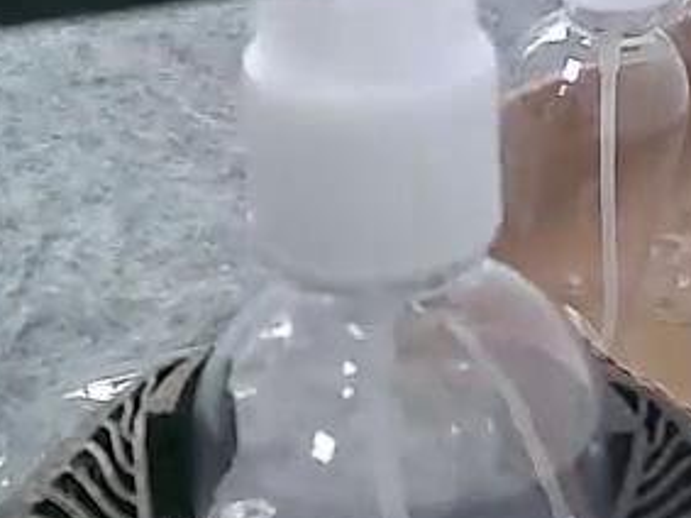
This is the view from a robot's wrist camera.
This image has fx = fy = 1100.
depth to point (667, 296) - 31.0 centimetres
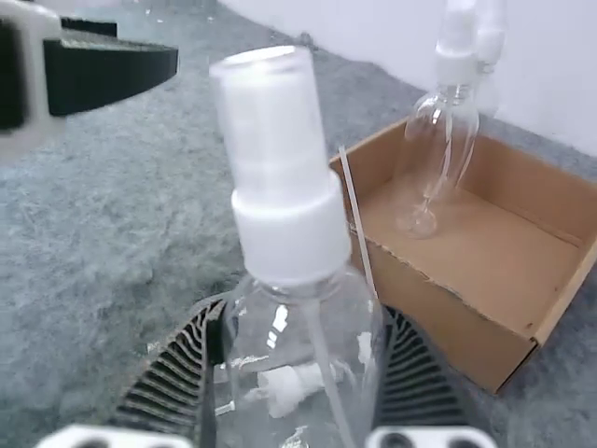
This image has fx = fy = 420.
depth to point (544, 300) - 26.9 centimetres
